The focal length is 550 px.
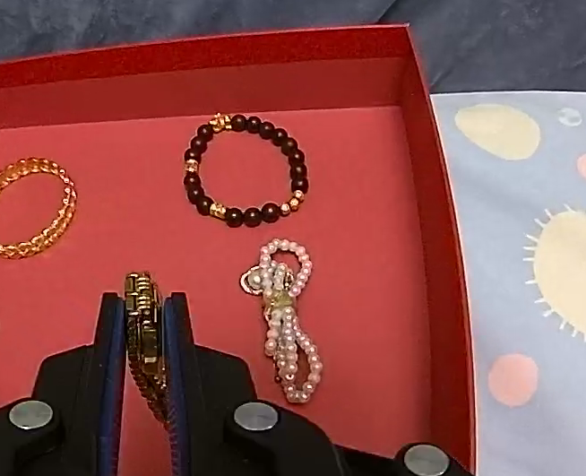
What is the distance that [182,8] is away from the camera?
2.071ft

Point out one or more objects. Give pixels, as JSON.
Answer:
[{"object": "gold watch band", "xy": [143, 314]}]

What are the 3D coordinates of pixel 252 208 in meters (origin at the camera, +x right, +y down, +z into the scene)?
(-0.018, -0.013, 0.246)

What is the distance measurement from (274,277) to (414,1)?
53.7cm

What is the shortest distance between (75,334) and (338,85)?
168 millimetres

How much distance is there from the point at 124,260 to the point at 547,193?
201 mm

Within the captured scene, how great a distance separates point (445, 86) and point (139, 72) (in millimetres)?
519

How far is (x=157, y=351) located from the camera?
0.402 feet

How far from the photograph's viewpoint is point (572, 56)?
65.0cm

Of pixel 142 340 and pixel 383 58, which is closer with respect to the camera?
pixel 142 340

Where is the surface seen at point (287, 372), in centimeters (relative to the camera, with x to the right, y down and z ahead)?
(-0.1, 4.8, 19.4)

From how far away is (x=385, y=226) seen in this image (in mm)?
236

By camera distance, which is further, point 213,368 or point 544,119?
point 544,119

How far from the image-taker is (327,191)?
0.250 m

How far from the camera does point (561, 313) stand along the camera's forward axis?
213 millimetres

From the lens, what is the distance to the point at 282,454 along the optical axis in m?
0.074

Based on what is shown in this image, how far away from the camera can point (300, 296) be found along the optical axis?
8.72 inches

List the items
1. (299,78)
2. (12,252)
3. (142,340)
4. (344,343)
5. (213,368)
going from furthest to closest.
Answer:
(299,78) → (12,252) → (344,343) → (142,340) → (213,368)
